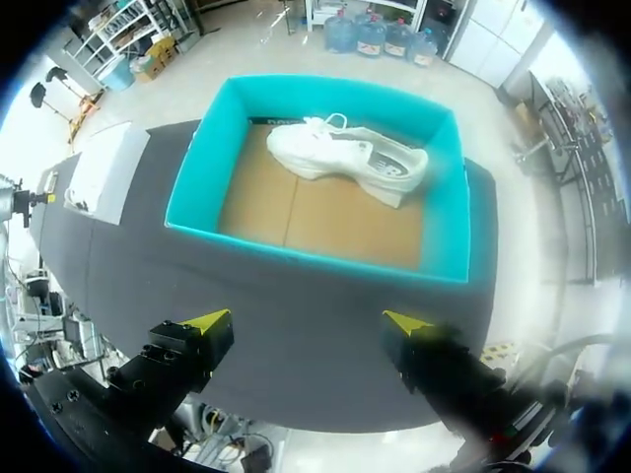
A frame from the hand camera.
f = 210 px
Of the teal shoebox @ (316,258) and the white shoe @ (350,160), the one in front from the camera's view is the teal shoebox.
Measured in 3D, the distance from point (443,106) to the teal shoebox @ (316,258) is 33cm.
The photo places point (395,158) at a depth of 33cm.
Point (235,268) sits 38cm from the camera.
